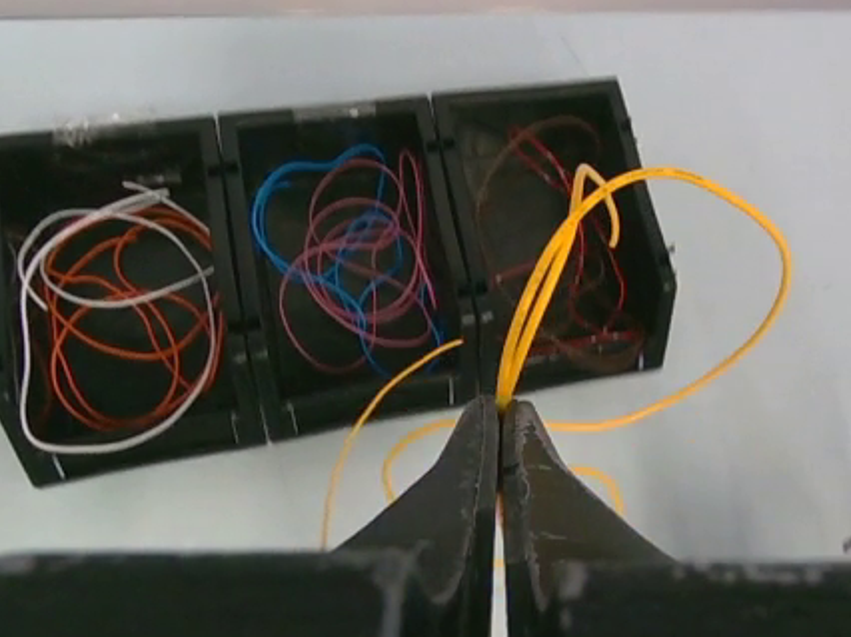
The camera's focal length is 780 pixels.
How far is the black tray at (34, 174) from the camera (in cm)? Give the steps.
Physical size: about 17.7 cm
Edges: (82, 138), (133, 464)
Size in the image = sqrt((133 - 82)^2 + (464 - 138)^2) = 330 px
Depth = focal length * physical size / size in the image = 780 * 17.7 / 330 = 41.8 cm
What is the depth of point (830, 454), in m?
0.533
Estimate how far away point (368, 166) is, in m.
0.501
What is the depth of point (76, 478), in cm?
41.4
